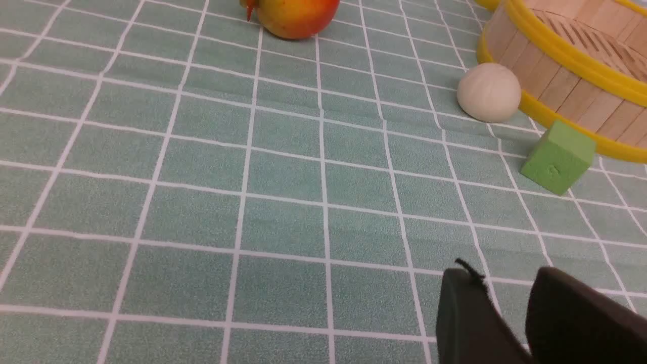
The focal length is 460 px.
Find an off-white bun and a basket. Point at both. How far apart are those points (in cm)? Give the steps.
Off-white bun: pixel (489, 91), depth ≈ 36.0 cm
Basket: pixel (566, 86), depth ≈ 37.3 cm
Offset in the image plane ≈ 6.8 cm
Depth offset = 37.3 - 36.0 = 1.3 cm
Distance = √(offset in the image plane² + depth offset²) = √(6.8² + 1.3²) = 6.9 cm
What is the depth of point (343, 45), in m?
0.399
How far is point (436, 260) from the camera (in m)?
0.262
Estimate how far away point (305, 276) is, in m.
0.231
